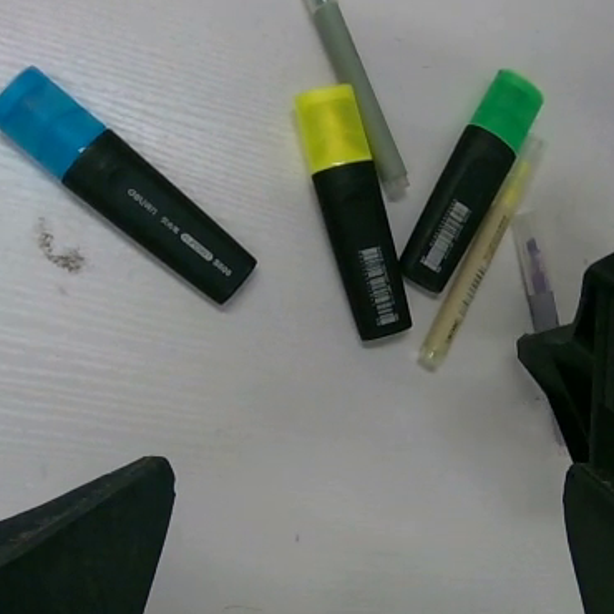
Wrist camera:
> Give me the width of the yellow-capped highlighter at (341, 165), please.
2.4 centimetres.
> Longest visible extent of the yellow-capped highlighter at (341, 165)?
10.4 centimetres.
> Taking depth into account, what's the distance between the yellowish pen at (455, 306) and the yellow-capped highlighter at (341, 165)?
7.7 centimetres.
